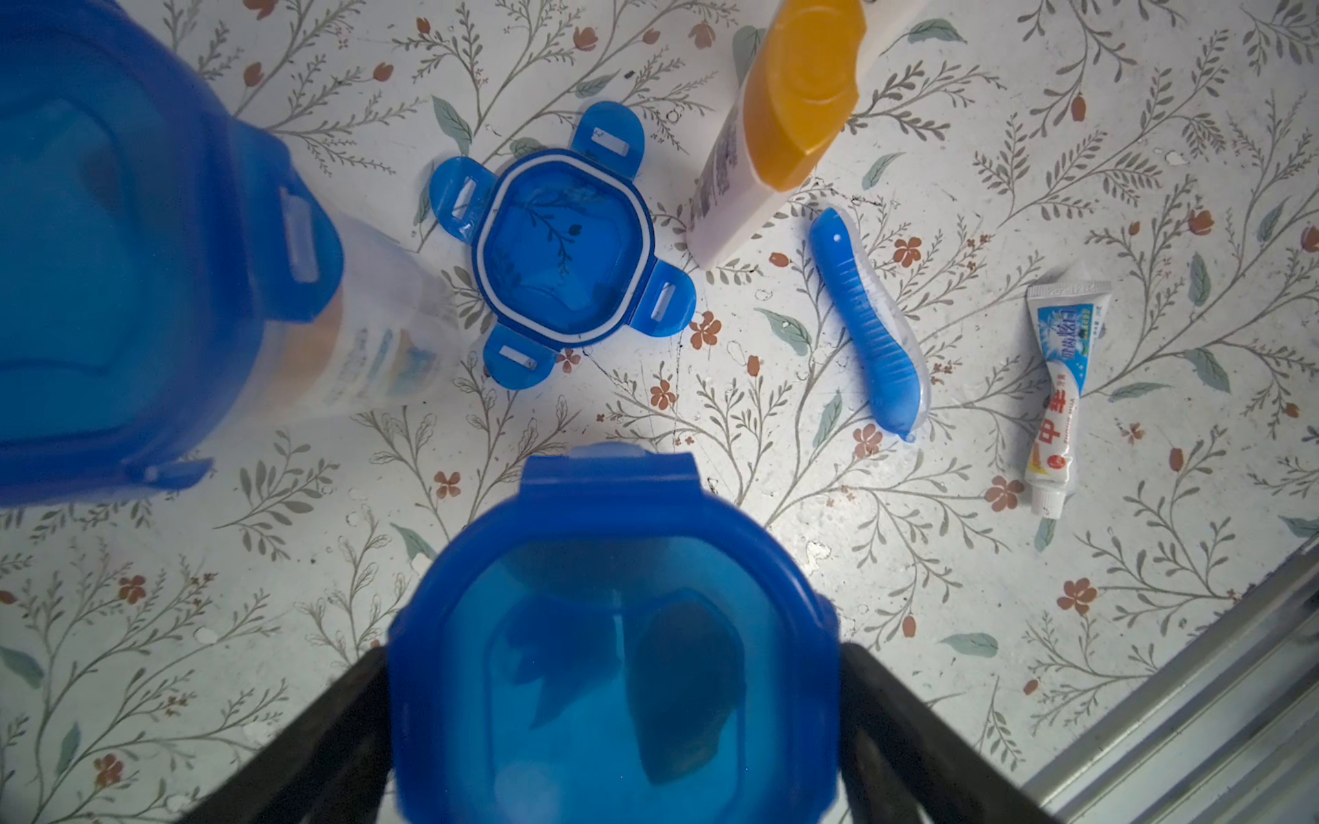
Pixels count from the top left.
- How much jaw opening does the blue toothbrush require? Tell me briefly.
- Best guess: 1.0 inches.
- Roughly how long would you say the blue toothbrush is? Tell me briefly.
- About 4.2 inches.
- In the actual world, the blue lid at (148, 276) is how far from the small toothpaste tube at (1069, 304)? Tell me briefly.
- roughly 12.8 inches
